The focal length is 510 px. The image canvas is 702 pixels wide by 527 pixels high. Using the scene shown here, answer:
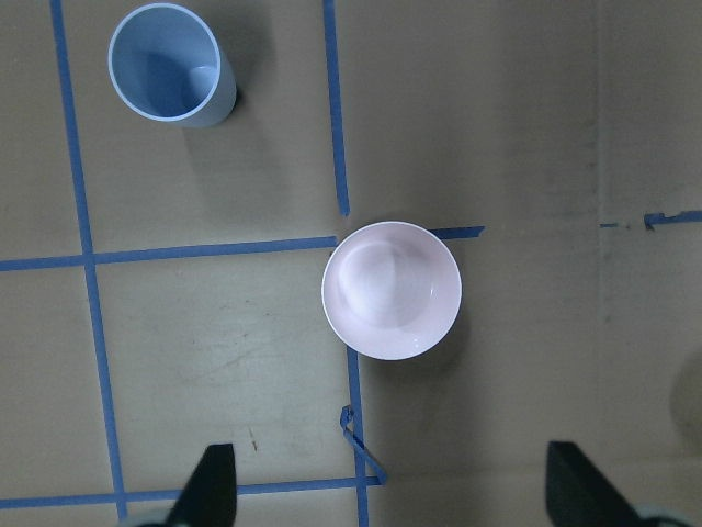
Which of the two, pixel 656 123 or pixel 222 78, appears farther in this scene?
pixel 656 123

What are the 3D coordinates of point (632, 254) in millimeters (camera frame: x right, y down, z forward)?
(259, -8, 475)

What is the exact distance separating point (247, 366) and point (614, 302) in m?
0.355

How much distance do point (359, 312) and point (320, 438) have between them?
13.3 cm

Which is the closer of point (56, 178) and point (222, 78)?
point (222, 78)

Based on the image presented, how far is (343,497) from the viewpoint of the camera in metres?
0.506

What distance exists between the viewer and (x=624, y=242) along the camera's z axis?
18.62 inches

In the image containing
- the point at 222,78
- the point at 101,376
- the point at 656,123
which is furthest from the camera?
the point at 101,376

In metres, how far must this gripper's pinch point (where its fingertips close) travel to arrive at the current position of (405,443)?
0.360

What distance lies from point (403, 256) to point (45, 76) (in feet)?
1.182

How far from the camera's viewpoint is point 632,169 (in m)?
0.464

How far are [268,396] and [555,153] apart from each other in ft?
1.160

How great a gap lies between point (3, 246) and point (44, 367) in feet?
0.395

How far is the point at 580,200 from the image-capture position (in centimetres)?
46.8

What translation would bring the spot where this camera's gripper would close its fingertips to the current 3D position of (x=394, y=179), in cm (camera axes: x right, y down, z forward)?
(2.3, -13.5, 30.5)

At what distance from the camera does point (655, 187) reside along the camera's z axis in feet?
1.531

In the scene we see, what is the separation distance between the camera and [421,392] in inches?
19.35

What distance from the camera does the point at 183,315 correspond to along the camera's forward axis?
1.579ft

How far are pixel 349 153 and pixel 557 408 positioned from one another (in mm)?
317

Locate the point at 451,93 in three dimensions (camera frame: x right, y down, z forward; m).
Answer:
(0.086, -0.152, 0.456)

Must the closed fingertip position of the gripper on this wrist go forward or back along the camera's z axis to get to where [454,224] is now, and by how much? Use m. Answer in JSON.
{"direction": "forward", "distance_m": 0.310}

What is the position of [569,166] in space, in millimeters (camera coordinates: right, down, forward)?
(196, -88, 464)

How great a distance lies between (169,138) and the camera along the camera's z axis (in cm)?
46.1

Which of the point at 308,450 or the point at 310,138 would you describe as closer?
the point at 310,138

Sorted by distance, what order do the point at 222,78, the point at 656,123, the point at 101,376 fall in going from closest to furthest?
the point at 222,78
the point at 656,123
the point at 101,376

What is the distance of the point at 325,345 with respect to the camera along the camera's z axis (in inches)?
19.12

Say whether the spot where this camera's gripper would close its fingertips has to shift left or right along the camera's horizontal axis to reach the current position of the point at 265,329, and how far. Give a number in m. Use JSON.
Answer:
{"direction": "left", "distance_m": 0.097}
